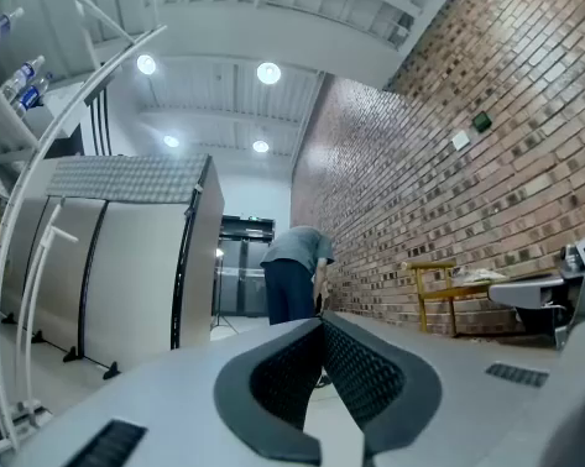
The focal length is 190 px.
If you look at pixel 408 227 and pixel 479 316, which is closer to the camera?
pixel 479 316

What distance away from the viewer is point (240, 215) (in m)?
6.095

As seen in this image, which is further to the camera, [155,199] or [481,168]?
[155,199]

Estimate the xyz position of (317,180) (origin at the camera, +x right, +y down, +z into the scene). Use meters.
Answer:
(0.454, -0.993, 3.401)

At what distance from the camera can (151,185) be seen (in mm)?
1333

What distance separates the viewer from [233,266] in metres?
5.817

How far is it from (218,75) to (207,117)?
138.2 cm

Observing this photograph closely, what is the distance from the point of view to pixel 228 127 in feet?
18.280

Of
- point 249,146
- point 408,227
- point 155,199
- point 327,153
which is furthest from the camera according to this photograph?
point 249,146

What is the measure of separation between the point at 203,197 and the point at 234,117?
494.8 centimetres

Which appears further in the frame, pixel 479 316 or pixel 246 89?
pixel 246 89

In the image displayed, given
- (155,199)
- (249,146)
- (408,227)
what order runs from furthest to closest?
(249,146)
(155,199)
(408,227)

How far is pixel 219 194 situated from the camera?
1.922 metres

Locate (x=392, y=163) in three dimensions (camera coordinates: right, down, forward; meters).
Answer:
(0.786, -0.558, 1.288)

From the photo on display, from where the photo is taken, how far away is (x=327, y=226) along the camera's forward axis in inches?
106.52

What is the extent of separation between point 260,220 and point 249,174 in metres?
1.790

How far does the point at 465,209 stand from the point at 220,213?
2169mm

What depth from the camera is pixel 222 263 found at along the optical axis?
577.4 centimetres

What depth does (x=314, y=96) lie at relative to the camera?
164.95 inches

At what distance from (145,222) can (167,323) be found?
2.392 feet

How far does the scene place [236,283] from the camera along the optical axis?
5.681 m

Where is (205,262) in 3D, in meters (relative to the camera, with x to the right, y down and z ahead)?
(-0.795, 0.268, 1.665)

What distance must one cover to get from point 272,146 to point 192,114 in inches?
114.34
